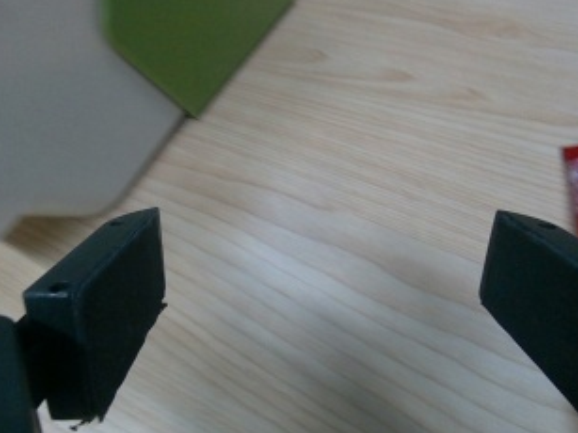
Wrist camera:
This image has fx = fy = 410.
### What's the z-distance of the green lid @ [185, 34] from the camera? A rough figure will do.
18 cm

